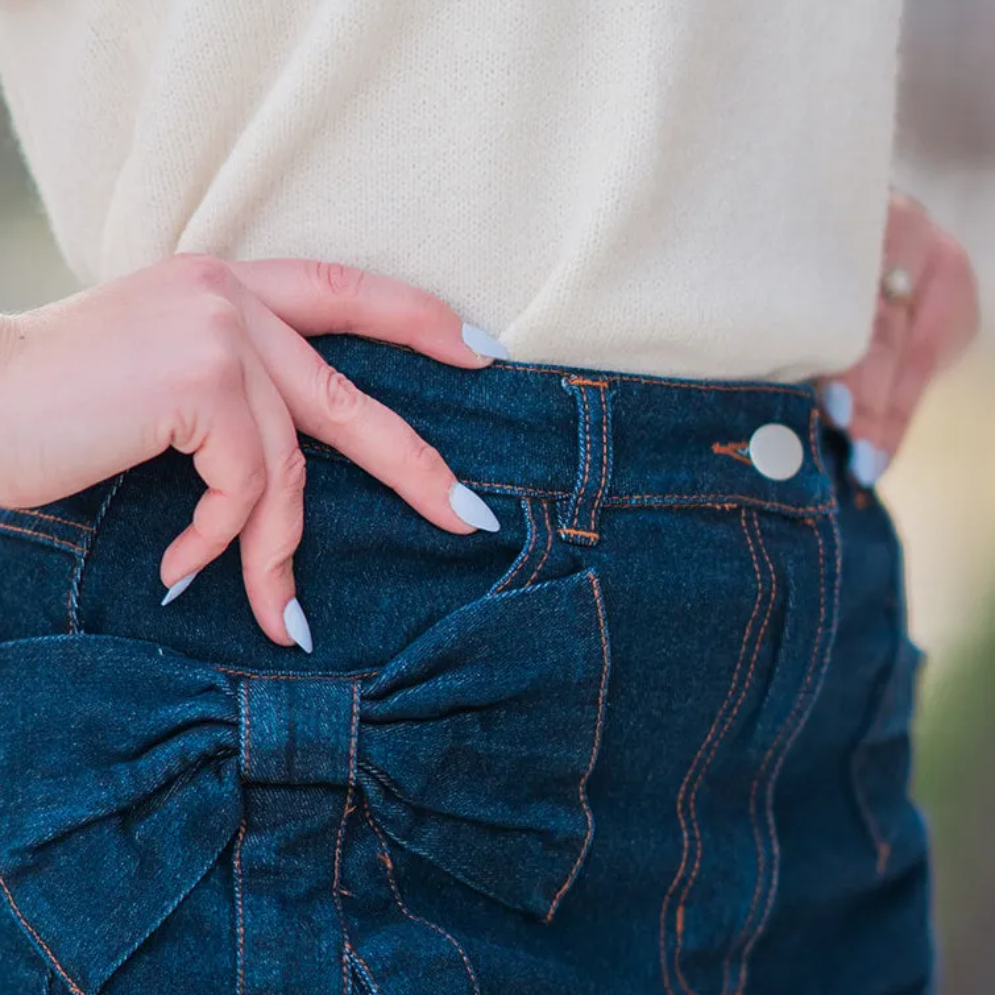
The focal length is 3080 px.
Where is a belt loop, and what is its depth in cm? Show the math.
Location: (589, 457)
Opposite edges: (584, 542), (593, 376)
Apparent size = √((593 - 584)² + (542 - 376)²) = 166 px
True size ≈ 5.6 cm
Distance = focal length × true size / apparent size = 3080 × 5.6 / 166 = 103.9 cm
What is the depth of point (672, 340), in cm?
105.1
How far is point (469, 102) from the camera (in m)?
1.023
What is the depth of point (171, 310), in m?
1.016
